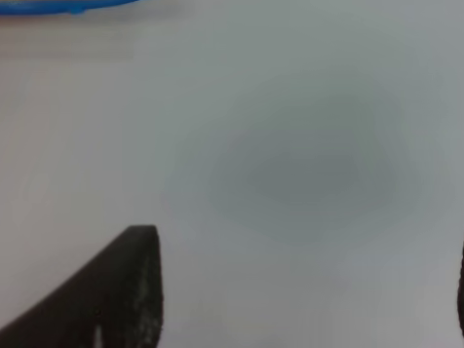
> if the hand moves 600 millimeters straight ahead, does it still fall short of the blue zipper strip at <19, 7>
Nope
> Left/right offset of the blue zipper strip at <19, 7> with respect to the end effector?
Left by 192 millimeters
